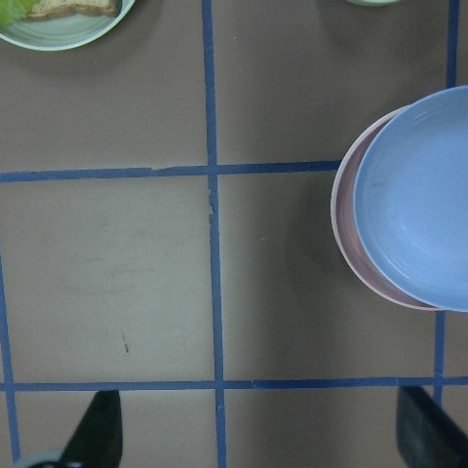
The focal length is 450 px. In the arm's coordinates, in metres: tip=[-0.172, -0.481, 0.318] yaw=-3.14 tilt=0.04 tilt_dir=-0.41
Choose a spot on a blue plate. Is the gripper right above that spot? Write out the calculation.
Blue plate: pixel (443, 200)
Spot straight below the gripper: (245, 258)
Error right in the image ≈ 0.187 m
Error up in the image ≈ 0.061 m
Image right, in the arm's axes = (cos(yaw), sin(yaw)) = (cos(-3.14), sin(-3.14)) = (-1.000, -0.002)
Image up, in the arm's axes = (-sin(yaw), cos(yaw)) = (0.002, -1.000)
Move = error right × image right + error up × image up = 0.187 × (-1.000, -0.002) + 0.061 × (0.002, -1.000) = (-0.187, -0.061) m
Goal = tip + move = (-0.172, -0.481) + (-0.187, -0.061) = (-0.359, -0.542) m
Distance to move = √((-0.187)² + (-0.061)²) = 0.197 m
Lined up (within 0.02 m)? 0.197 ≥ 0.02, so no
